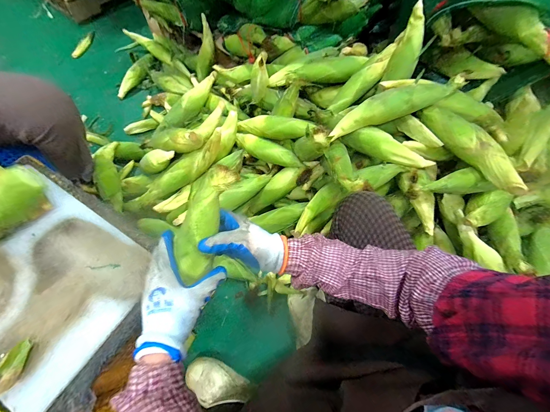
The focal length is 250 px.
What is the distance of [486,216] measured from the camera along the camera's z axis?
2.106 ft

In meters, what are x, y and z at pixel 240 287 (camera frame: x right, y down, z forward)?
(-0.115, 0.273, 0.826)

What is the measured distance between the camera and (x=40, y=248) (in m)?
0.541

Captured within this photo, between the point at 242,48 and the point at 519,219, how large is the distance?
42.66 inches

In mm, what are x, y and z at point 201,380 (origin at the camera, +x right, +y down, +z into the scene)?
(-199, 473, 671)

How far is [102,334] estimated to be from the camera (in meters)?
0.486

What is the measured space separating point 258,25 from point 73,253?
2.965ft

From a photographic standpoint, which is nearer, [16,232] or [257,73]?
[16,232]

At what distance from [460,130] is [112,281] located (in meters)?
0.856

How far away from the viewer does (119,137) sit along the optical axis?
1099 mm

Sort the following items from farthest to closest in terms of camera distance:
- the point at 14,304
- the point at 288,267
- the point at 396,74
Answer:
1. the point at 396,74
2. the point at 14,304
3. the point at 288,267

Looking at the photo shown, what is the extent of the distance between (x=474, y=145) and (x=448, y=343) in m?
0.502

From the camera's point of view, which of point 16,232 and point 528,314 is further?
point 16,232

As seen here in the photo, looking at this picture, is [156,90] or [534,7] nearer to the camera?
[534,7]

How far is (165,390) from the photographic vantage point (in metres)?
0.273

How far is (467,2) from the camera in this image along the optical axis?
0.587 m

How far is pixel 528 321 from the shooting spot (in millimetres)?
211

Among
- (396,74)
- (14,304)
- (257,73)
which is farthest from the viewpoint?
(257,73)

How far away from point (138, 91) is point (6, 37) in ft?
3.070

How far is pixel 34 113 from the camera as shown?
2.017ft

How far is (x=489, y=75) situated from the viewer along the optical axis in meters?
0.714

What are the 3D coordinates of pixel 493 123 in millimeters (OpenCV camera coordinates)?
(577, -218, 653)

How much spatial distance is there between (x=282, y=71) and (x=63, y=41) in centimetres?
148.0
